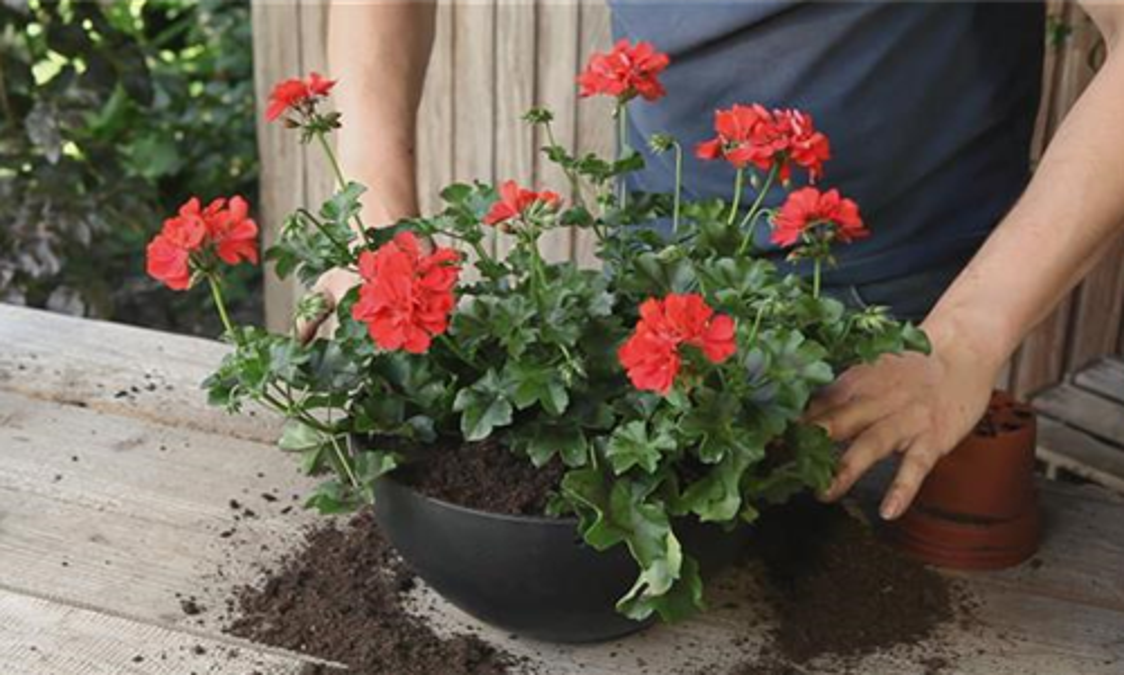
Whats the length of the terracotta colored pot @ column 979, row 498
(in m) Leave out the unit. 0.12
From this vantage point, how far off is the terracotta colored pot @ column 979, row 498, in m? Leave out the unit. 1.59
